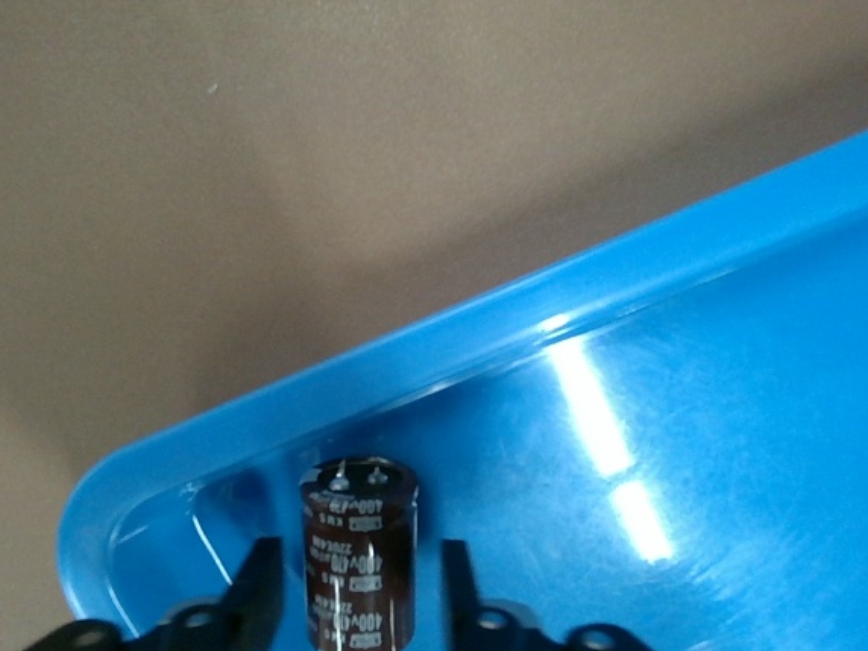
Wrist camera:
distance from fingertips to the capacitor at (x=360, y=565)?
Approx. 3.4 centimeters.
